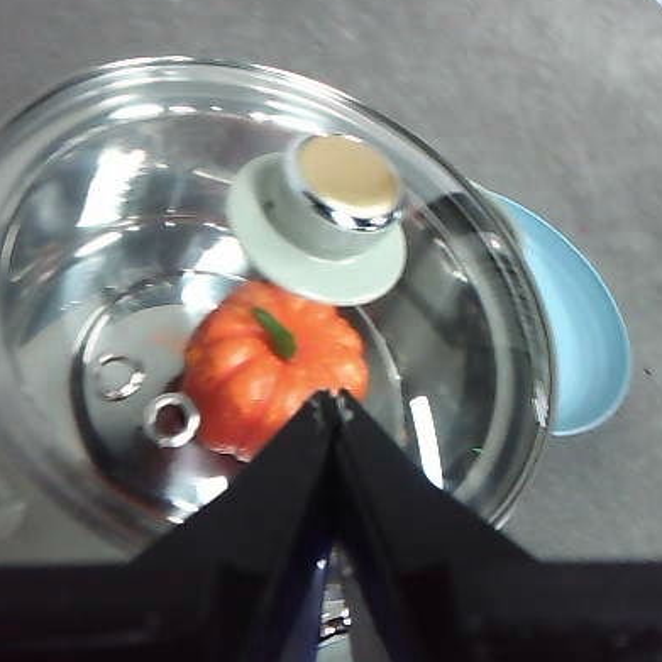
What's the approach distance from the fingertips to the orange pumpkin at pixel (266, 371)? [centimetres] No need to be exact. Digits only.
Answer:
17
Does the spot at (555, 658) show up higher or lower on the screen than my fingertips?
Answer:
lower
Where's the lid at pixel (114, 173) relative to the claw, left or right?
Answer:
left
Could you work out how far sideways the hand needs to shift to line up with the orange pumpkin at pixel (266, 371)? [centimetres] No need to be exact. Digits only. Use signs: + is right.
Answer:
-3
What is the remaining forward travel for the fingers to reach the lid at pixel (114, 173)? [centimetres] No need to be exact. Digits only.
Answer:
22
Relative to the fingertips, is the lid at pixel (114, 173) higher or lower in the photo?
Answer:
higher
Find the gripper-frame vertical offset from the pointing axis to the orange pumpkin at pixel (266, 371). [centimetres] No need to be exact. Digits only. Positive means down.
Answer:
8
